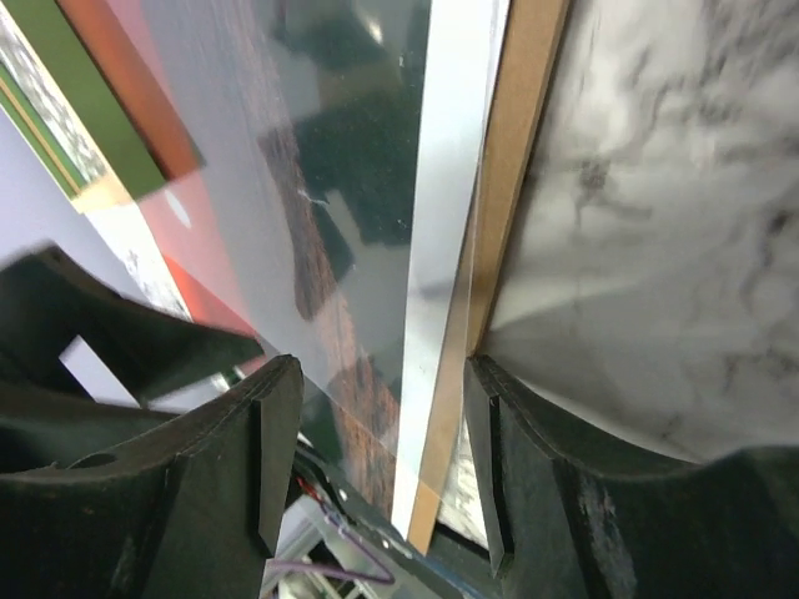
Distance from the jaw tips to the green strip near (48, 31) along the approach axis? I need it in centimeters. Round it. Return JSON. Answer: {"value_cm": 16}
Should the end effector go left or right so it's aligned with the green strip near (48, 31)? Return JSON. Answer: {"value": "left"}
